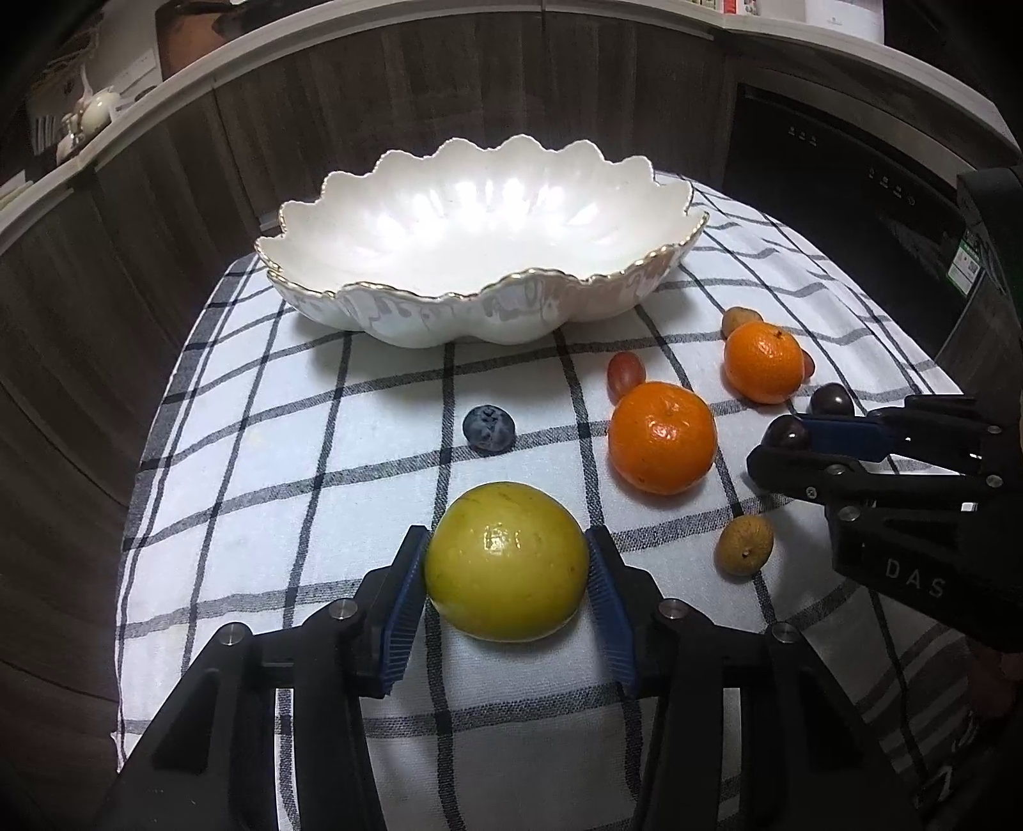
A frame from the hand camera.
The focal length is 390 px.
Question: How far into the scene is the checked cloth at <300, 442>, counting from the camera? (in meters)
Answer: 0.180m

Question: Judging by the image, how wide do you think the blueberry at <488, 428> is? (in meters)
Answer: 0.022m

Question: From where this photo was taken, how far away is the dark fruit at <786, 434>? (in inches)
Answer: 5.4in

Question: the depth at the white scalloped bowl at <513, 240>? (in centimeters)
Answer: 27.9cm

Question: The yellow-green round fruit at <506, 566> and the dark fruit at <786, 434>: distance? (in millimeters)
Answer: 132mm

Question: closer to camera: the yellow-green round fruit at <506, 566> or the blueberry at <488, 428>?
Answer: the yellow-green round fruit

